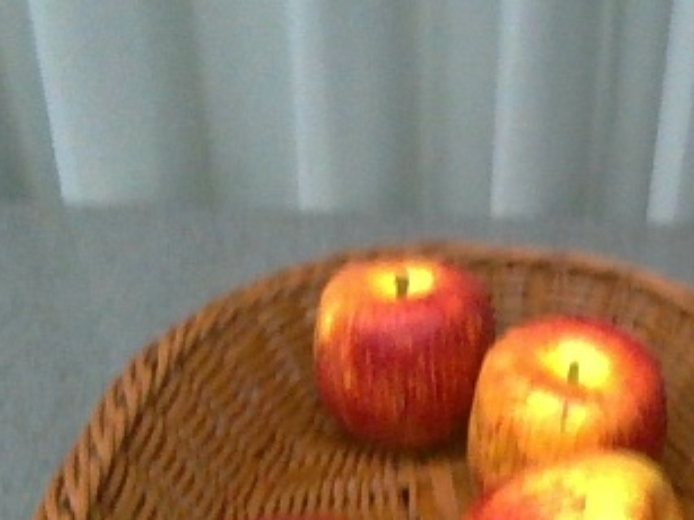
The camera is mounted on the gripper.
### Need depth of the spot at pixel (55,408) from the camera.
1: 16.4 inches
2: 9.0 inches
1

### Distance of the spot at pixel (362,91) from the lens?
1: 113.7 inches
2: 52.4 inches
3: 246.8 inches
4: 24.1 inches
4

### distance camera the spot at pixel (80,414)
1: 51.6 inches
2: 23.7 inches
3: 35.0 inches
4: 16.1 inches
4

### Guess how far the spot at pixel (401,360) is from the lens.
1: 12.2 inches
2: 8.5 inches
1

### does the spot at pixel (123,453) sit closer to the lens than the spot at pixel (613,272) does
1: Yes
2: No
1

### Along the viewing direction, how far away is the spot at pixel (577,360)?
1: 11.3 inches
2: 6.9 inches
1

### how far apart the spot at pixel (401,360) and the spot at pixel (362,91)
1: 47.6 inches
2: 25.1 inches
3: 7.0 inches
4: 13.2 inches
4

